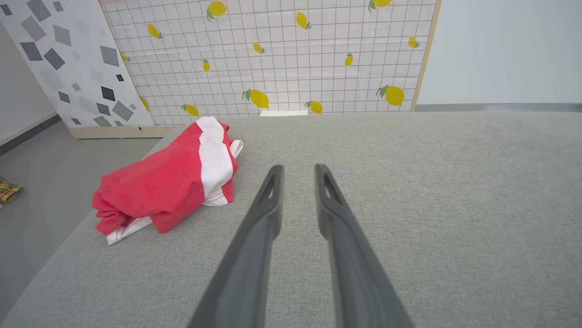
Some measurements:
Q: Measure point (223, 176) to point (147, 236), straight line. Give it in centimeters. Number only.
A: 12
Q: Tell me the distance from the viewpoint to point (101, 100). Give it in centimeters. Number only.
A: 107
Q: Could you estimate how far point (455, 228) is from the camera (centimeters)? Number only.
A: 24
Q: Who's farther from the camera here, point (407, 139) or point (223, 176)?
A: point (407, 139)
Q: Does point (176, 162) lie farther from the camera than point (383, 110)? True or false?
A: false
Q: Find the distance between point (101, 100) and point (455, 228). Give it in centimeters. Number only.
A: 143
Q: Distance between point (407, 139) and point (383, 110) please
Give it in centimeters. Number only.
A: 66
